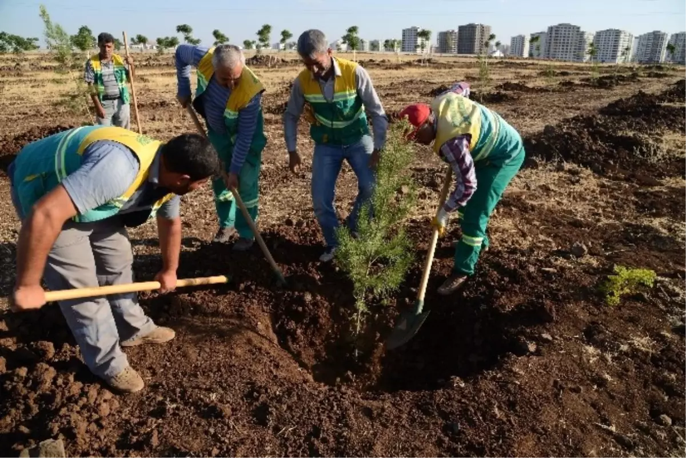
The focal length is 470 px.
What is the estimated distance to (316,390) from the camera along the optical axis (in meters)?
3.10

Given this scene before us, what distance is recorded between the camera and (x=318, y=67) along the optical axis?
146 inches

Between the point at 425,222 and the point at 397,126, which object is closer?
the point at 397,126

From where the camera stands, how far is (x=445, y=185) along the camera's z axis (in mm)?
3961

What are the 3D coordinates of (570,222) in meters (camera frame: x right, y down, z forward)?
(2.68, -0.08, 5.58)

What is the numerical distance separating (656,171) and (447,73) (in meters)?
21.5

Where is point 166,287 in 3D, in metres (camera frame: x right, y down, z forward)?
(-1.19, 0.39, 3.17)

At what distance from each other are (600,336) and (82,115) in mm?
12269

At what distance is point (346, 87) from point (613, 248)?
10.7ft

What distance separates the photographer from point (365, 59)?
1752 inches

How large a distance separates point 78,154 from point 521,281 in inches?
139

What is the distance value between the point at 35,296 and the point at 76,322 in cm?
48

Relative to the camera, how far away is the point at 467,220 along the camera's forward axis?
4.05 meters

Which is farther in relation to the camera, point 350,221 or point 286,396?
point 350,221

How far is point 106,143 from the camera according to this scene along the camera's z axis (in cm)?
237

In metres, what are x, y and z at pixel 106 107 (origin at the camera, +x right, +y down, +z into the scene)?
(-3.88, -1.99, 7.75)

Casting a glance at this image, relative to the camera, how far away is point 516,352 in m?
3.48

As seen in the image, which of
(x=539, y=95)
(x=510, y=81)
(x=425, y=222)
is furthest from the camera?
(x=510, y=81)

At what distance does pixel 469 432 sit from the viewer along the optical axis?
8.92ft

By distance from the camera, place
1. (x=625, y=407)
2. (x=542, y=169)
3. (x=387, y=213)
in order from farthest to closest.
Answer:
(x=542, y=169), (x=387, y=213), (x=625, y=407)

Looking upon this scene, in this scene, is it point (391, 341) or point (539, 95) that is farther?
point (539, 95)

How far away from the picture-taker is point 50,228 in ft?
7.11

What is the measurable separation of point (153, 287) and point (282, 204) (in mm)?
3330
